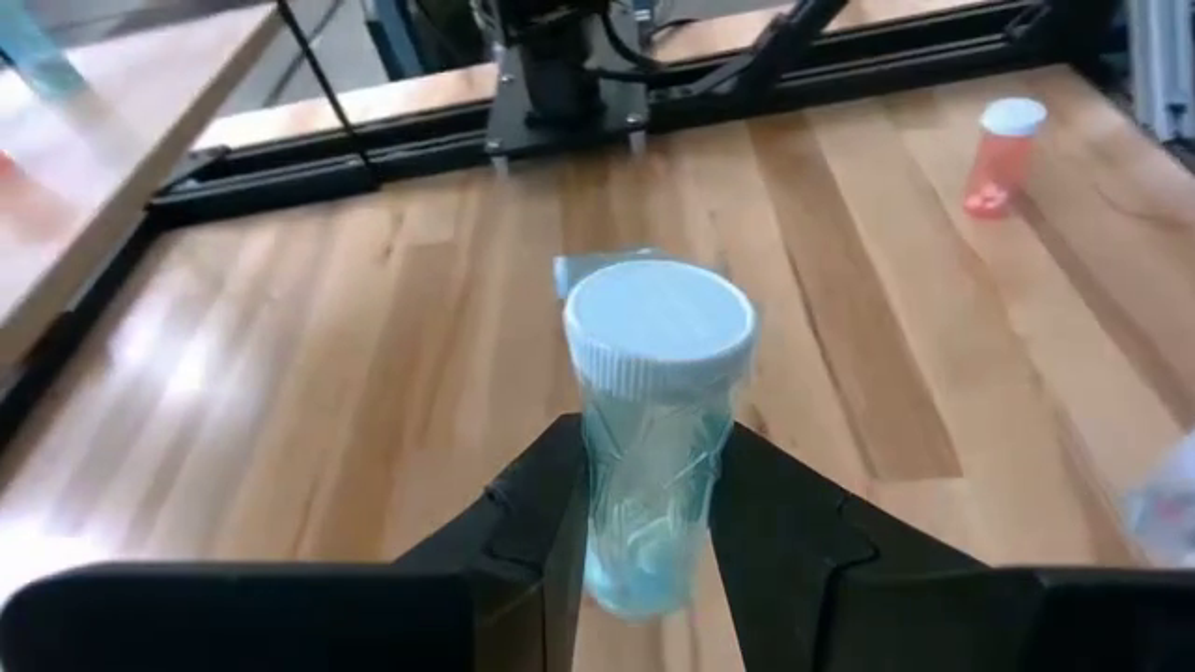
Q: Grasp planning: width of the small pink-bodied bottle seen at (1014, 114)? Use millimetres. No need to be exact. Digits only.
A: 29
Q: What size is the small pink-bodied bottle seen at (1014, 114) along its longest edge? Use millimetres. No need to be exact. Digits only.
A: 64
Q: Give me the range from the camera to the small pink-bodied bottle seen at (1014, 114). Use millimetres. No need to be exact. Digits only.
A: 307
